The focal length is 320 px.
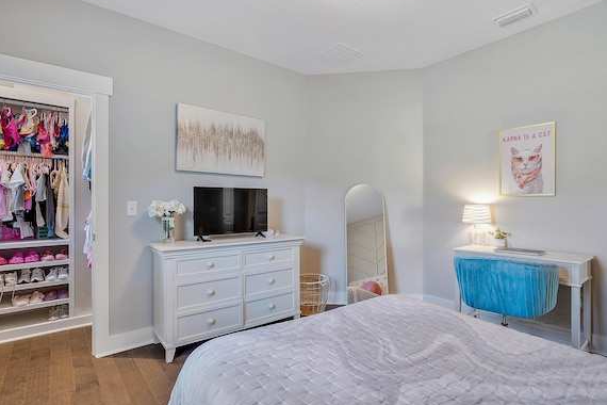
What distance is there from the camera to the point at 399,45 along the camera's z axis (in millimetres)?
3107

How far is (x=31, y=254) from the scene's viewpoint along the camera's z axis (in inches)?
122

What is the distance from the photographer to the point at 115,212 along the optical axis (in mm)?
2520

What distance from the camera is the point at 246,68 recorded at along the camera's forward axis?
3.29m

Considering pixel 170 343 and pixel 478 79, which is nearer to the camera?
pixel 170 343

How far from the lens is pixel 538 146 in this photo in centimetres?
276

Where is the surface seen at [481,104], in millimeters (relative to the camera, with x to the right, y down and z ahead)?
(1751, -954, 3153)

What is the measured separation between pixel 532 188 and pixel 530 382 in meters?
2.30

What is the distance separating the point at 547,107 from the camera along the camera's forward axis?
8.94ft

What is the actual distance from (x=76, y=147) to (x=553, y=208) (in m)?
4.44

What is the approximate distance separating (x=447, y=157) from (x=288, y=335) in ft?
9.25

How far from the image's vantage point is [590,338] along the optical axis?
247cm

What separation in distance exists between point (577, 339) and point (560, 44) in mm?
2324

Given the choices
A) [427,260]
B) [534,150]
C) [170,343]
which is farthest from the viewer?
[427,260]

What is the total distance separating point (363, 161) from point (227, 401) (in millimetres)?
3153

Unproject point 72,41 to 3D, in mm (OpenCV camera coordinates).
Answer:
(-1694, -1183, 2369)

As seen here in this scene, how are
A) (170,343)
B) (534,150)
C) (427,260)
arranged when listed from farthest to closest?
(427,260) → (534,150) → (170,343)

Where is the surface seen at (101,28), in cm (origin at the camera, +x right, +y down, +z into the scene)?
(-155, -134, 248)

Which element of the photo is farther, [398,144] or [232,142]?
[398,144]

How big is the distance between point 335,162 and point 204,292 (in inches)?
83.6

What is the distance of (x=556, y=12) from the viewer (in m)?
2.59

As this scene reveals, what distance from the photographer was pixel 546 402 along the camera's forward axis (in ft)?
2.95
